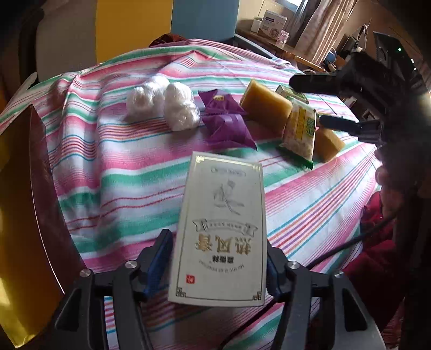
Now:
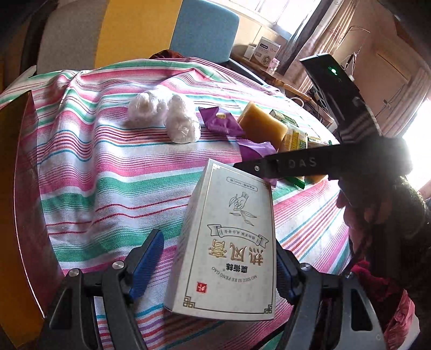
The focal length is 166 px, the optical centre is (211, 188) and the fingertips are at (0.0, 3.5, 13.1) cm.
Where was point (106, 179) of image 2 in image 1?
[110, 176]
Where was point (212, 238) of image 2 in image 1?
[198, 233]
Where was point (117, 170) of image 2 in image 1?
[120, 165]
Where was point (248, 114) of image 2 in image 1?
[250, 93]
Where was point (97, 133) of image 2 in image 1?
[99, 133]
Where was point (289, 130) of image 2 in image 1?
[295, 107]
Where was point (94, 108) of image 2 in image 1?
[96, 106]
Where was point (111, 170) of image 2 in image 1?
[114, 167]
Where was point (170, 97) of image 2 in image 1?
[165, 87]
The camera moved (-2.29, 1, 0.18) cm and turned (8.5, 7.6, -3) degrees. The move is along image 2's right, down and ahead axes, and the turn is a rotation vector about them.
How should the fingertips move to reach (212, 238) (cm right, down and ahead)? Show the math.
Match in image 1: (198, 233)
Lens distortion: small
Corrected for the turn = (198, 233) rotated by (-8.5, -7.6, 3) degrees = (171, 261)
Disparity in x = 171 - 212 = -41 px
Pixels from centre = 171 - 211 = -40 px
Depth = (focal length * move right - pixels from centre * move ahead) / disparity = (166 * (-2.29) - (-40) * 0.18) / (-41) = (-380.14 - (-7.2)) / (-41) = -372.94 / (-41) = 9.1 cm
Right of the camera = (x - centre x) * depth / focal length = (212 - 211) * 9.1 / 166 = 0.1 cm
Down from the camera = (y - centre y) * depth / focal length = (238 - 188) * 9.1 / 166 = 2.7 cm
Offset = (right, down, depth) - fingertips = (0.1, 2.7, 9.1) - (0.0, 3.5, 13.1) = (0.1, -0.8, -4.0) cm
If I closed now, would that point be between the fingertips? maybe
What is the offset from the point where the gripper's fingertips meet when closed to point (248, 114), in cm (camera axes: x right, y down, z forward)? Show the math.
Match in image 1: (250, 93)
Lens distortion: too large to triangulate
Depth by eye: about 22.2 cm
Right of the camera: about 5.3 cm
Down from the camera: about -10.9 cm
Offset = (right, down, depth) - fingertips = (5.3, -10.9, 22.2) - (0.0, 3.5, 13.1) = (5.3, -14.4, 9.1) cm
If I closed now, would that point be between the fingertips? no
